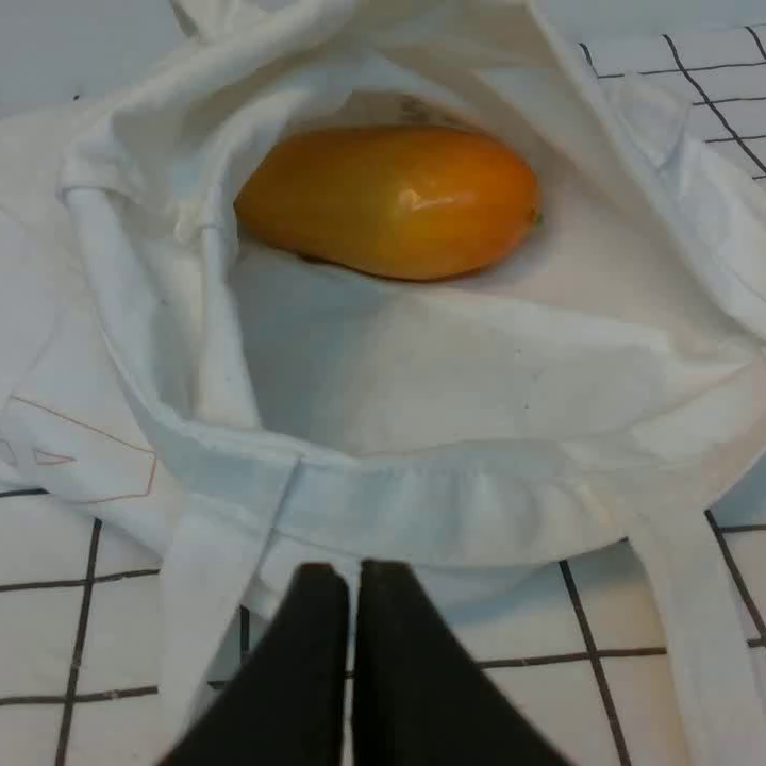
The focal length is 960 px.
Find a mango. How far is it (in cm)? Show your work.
Pixel: (392, 196)
Endpoints: (388, 125), (388, 279)
Apparent size = 279 − 125 = 154 px
Actual size ≈ 6.0 cm
Depth = focal length × actual size / apparent size = 960 × 6.0 / 154 = 37.4 cm
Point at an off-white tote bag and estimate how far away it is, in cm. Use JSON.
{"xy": [475, 394], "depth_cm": 34.6}
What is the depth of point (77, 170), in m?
0.269
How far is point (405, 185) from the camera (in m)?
0.366
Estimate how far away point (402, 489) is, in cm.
26.8
